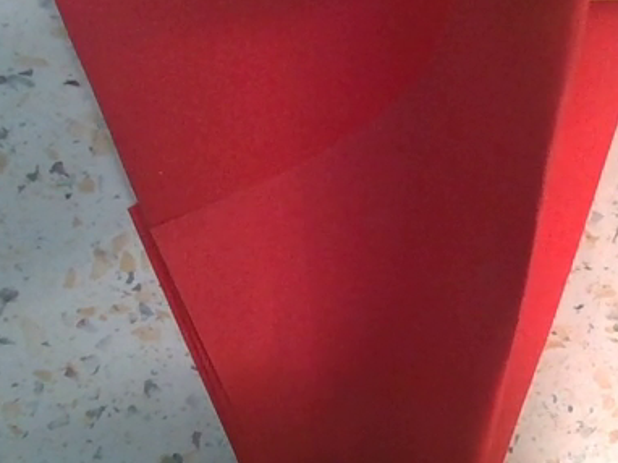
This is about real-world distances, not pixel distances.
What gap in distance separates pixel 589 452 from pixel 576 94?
0.06 m

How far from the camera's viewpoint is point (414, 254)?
9.4 centimetres

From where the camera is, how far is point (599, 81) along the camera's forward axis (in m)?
0.10

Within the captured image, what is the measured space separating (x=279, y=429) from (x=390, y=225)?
0.04 metres

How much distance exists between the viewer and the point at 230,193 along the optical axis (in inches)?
4.02

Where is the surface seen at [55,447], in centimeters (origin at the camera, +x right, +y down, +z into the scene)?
(-3.8, 3.3, 9.9)

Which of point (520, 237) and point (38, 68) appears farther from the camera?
point (38, 68)

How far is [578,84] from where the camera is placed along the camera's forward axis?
0.10 m

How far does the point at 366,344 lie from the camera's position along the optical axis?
0.10 m

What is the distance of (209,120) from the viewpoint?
0.342ft

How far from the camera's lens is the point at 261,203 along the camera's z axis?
102 mm

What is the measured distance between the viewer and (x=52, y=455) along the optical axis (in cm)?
9.9

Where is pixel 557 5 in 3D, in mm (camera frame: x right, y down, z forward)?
(29, -26, 71)

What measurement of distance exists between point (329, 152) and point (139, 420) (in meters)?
0.05

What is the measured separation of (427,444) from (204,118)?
0.06 meters

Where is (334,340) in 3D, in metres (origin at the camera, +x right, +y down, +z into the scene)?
(0.004, 0.017, 0.097)

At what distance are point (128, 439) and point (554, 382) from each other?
0.07m

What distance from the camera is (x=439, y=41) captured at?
0.344ft

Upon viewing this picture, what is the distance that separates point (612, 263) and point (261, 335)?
58mm

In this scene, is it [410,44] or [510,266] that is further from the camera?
[410,44]
